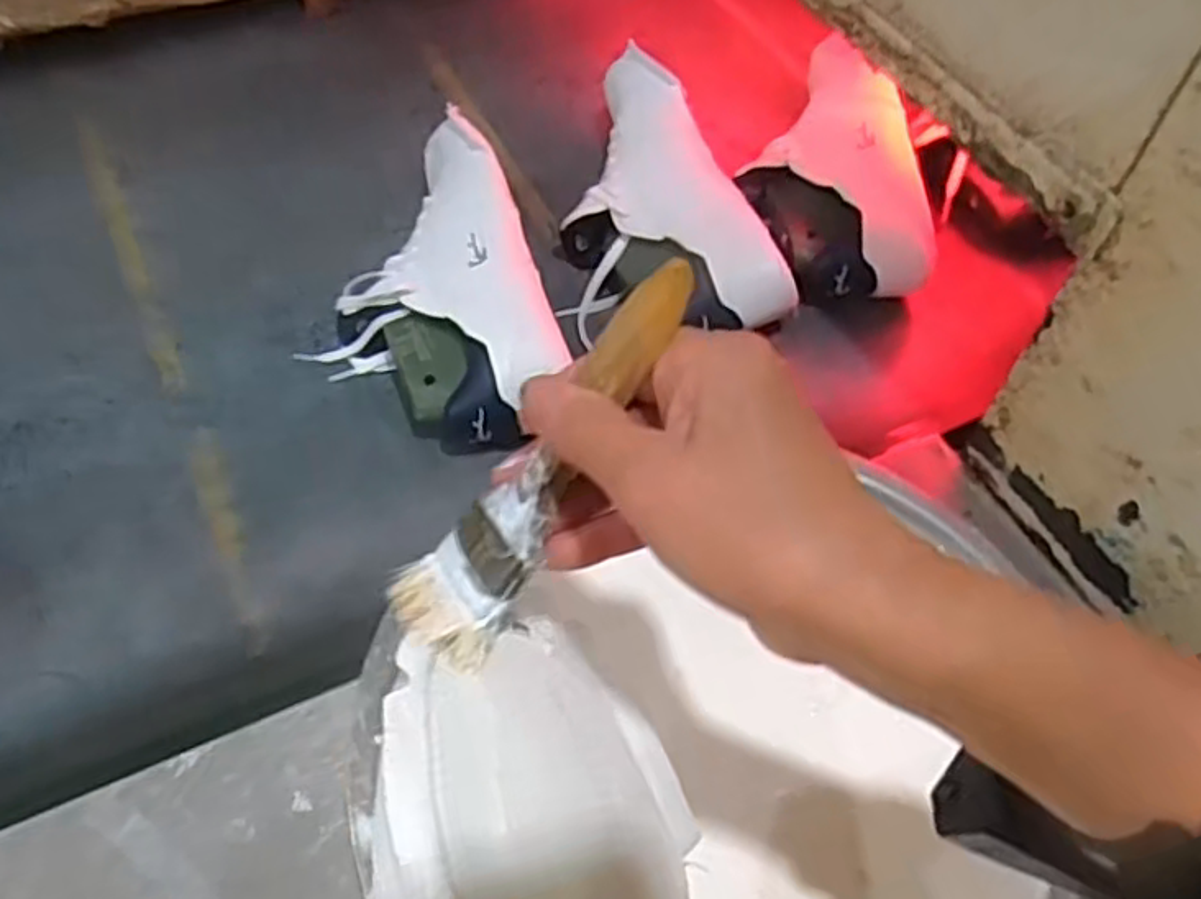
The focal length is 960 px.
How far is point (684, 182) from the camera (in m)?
0.72
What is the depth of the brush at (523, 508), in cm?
29.4
